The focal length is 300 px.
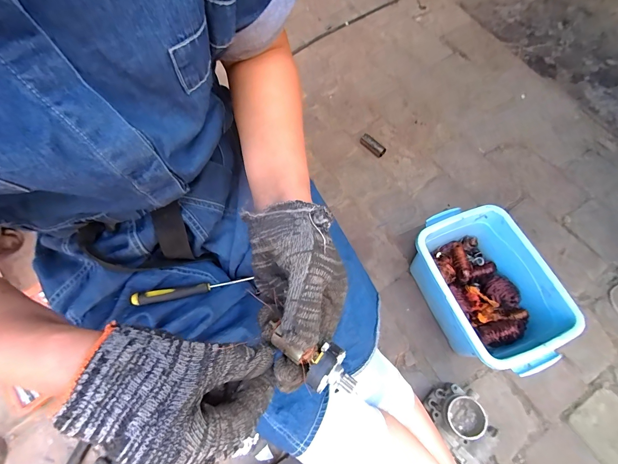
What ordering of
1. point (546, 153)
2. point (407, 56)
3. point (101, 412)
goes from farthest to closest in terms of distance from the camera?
point (407, 56), point (546, 153), point (101, 412)

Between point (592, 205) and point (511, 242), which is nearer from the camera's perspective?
point (511, 242)

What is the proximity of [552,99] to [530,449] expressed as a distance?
35.15 inches

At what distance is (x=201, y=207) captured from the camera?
0.367m

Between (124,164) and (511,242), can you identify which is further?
(511,242)

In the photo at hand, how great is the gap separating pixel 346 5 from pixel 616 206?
101.5 centimetres

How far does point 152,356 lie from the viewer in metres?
0.189

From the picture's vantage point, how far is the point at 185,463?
17.3 cm

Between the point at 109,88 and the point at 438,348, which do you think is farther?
the point at 438,348

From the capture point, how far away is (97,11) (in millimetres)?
180

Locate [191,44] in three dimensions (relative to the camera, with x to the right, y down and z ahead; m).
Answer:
(-0.085, -0.135, 0.219)

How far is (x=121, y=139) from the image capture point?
0.671 feet

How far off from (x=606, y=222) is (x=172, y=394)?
2.989 feet

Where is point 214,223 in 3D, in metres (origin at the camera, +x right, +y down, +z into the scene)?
(-0.120, -0.010, 0.381)

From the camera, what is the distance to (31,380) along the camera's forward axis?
18.3cm

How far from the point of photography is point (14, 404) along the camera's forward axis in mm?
631

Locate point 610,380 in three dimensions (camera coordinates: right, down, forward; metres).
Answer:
(0.589, 0.291, 0.570)

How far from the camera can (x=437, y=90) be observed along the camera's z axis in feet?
3.000

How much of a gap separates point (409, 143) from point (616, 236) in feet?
1.666

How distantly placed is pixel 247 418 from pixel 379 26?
1.215m

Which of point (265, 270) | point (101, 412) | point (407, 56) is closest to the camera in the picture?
point (101, 412)

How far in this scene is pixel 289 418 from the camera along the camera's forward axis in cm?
34.1

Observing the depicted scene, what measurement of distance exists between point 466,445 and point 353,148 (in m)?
0.712
